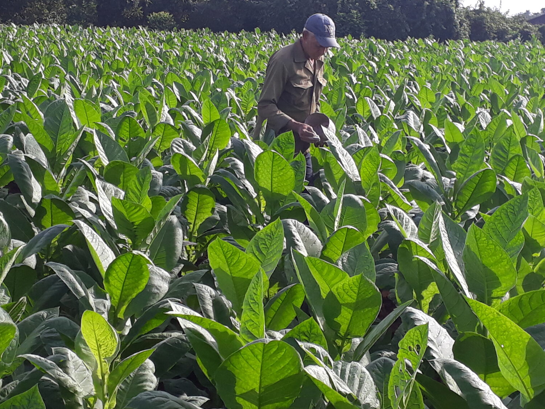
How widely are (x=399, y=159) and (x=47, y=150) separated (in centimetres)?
166

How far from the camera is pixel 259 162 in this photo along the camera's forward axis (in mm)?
2345

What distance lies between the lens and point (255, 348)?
3.51 ft

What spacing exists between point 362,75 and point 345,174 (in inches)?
237

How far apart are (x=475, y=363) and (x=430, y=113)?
3797mm

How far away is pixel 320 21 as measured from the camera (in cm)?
504

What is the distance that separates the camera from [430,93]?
18.1ft

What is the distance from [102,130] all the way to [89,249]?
1.42 meters

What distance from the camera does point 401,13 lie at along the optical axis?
29.6 metres

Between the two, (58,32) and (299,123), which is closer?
(299,123)

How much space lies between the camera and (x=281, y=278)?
207cm

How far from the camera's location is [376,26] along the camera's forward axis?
1177 inches

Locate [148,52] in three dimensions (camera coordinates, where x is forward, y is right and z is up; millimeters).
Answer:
(12686, -2348, 2904)

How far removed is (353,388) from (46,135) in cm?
220

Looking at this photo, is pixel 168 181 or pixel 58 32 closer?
pixel 168 181

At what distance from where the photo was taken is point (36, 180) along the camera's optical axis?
2.55 meters

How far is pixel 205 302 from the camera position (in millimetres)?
1575

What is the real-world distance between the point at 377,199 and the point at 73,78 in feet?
16.2

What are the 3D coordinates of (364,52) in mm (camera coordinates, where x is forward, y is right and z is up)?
(12745, 1815, 2977)

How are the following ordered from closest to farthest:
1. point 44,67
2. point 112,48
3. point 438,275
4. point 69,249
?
point 438,275 < point 69,249 < point 44,67 < point 112,48

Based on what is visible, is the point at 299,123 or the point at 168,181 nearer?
the point at 168,181

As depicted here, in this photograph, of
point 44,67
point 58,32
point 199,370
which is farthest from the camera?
point 58,32

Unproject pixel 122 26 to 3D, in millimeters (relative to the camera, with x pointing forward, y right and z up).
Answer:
(36022, -8059, 9640)
